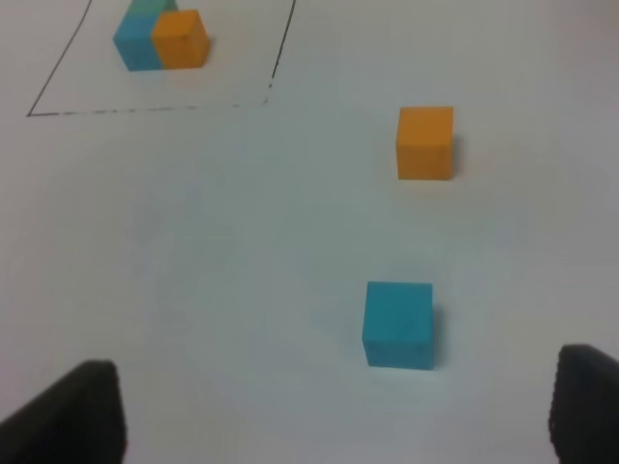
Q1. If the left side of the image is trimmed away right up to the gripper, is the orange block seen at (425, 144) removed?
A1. no

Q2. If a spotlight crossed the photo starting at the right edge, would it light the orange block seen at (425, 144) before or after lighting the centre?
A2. before

